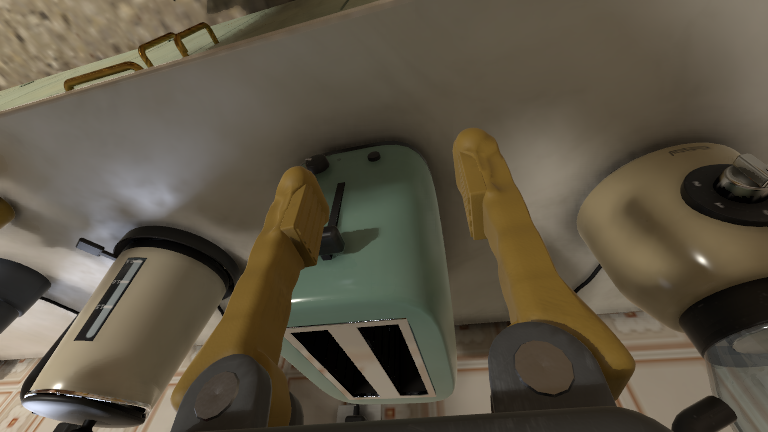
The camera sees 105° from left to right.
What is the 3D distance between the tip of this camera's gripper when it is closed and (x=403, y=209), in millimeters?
114

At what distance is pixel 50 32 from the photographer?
1.06m

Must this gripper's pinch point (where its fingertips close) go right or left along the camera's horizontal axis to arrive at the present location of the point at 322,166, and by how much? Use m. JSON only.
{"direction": "left", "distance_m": 0.063}

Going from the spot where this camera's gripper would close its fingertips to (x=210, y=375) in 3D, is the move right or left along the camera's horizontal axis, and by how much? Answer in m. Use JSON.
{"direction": "left", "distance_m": 0.039}

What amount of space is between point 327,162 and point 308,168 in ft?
0.07

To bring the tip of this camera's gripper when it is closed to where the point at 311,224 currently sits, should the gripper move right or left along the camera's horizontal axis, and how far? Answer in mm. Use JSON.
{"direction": "left", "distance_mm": 31}

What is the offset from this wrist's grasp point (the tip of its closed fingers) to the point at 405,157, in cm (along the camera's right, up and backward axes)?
(2.1, 4.2, -16.7)

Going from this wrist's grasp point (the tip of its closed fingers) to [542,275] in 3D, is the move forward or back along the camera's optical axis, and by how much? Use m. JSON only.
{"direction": "back", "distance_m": 0.067}

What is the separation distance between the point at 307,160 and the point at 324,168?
0.83 inches

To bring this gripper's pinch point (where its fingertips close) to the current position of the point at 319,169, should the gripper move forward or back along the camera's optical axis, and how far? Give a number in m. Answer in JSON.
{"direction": "forward", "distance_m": 0.166}

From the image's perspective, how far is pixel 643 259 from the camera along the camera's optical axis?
0.29 m

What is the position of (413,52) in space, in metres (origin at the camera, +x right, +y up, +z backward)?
(0.027, 0.147, -0.269)

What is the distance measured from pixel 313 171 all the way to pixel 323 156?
0.062 ft

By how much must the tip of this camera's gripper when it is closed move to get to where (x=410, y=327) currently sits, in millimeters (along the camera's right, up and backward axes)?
(19, -101, -92)

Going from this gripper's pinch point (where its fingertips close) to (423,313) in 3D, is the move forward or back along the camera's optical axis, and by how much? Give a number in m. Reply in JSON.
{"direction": "forward", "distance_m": 0.077}

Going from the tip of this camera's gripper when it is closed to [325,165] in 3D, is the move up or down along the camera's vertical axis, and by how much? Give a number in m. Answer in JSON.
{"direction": "up", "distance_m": 0.034}

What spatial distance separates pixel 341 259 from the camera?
0.22 m

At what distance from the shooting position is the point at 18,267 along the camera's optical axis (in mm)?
515

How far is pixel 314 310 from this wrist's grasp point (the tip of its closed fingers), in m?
0.13

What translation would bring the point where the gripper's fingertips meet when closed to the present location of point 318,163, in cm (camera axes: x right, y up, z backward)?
(-6.6, 3.6, -16.4)
